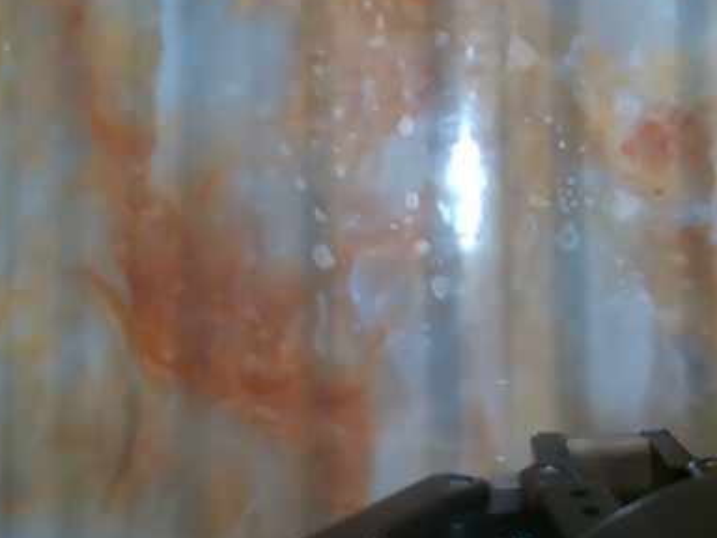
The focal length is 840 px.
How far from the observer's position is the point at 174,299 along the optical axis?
0.317 meters

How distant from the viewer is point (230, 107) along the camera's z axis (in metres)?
0.317

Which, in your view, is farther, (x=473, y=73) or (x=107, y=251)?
(x=107, y=251)

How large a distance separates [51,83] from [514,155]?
0.174m

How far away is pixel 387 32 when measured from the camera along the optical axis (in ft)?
1.010

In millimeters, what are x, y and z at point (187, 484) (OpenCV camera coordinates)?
(-60, 77, 313)

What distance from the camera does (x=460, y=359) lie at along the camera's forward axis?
0.297 metres

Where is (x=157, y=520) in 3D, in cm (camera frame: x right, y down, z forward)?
(-7.0, 8.9, 31.4)

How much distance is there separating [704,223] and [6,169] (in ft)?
0.837

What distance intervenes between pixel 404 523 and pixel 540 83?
0.699 ft

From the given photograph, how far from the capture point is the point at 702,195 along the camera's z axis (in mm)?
285

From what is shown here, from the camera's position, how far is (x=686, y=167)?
0.286 m

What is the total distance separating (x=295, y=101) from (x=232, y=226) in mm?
51

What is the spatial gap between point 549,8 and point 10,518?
26.7 cm

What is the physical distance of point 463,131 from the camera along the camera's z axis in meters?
0.301

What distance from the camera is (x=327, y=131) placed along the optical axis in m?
0.310

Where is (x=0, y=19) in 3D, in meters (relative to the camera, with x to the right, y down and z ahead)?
(-0.133, -0.093, 0.335)

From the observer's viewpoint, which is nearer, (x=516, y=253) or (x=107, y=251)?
(x=516, y=253)

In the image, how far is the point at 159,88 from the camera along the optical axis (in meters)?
0.322

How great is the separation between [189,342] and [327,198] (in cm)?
7.2

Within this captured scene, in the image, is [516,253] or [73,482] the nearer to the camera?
[516,253]
